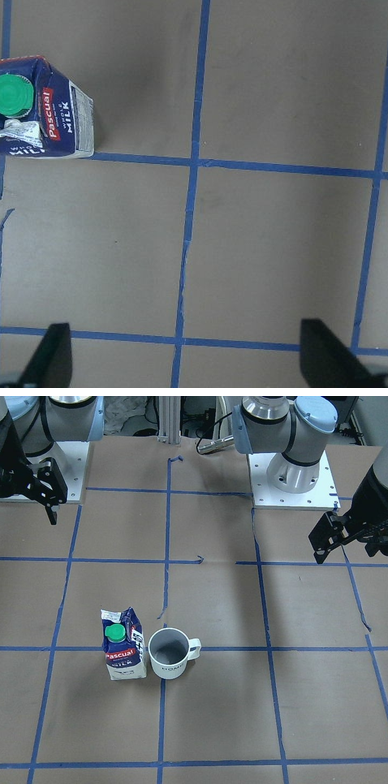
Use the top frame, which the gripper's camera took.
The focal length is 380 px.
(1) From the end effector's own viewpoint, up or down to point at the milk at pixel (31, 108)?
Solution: up
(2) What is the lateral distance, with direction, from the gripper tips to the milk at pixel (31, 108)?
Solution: 105 millimeters to the left
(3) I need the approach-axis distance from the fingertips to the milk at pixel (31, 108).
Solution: 131 millimeters
